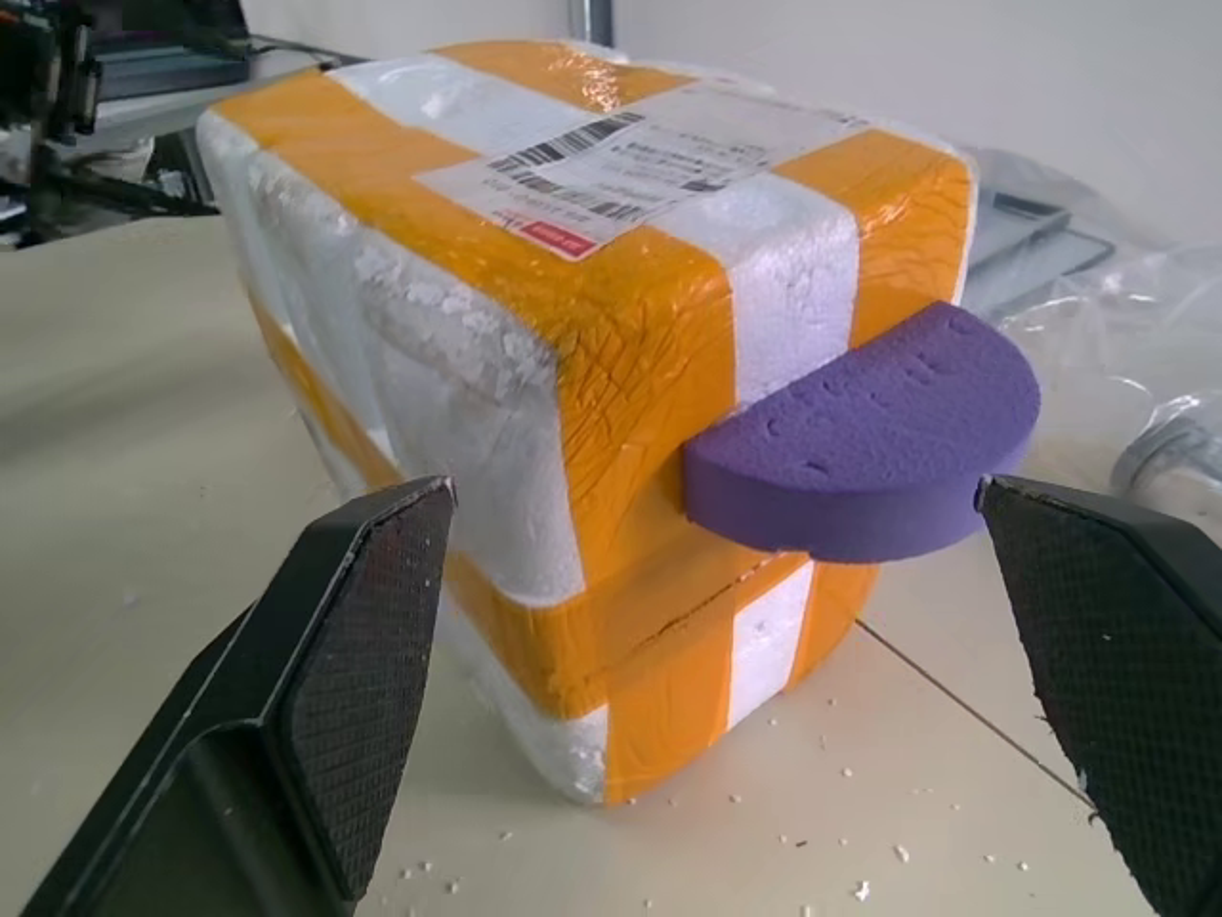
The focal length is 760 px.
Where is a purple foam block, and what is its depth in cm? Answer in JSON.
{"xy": [854, 467], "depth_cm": 14.0}
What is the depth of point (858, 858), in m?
0.25
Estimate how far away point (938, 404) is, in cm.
15.3
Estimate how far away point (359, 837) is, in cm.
6.9
